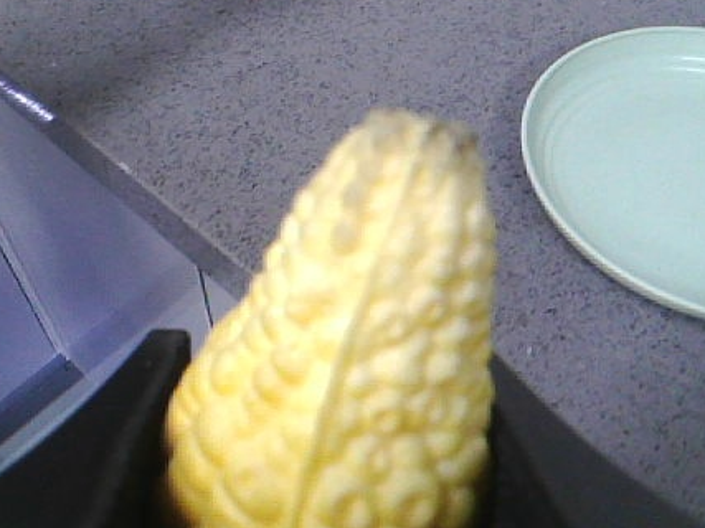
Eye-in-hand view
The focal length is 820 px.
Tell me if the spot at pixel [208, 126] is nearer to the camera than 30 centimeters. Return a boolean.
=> false
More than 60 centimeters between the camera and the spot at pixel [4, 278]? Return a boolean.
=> true
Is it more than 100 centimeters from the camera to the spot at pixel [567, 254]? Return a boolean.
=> false
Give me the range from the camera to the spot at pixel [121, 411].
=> about 9.2 centimeters
